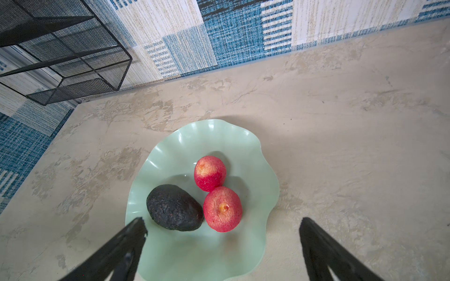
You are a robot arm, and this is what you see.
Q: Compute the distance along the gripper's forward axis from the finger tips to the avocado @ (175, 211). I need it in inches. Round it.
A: Roughly 4 inches.
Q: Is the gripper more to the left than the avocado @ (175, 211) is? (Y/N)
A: N.
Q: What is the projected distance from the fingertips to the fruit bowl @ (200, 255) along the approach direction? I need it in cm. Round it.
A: Roughly 7 centimetres.
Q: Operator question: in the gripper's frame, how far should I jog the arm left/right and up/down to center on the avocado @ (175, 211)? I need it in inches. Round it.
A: Aligning the claw with the avocado @ (175, 211) in the end effector's frame takes 3 inches left and 4 inches down.
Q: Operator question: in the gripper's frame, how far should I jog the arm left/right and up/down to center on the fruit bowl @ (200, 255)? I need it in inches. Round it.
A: It's 1 inch to the left and 6 inches down in the gripper's frame.
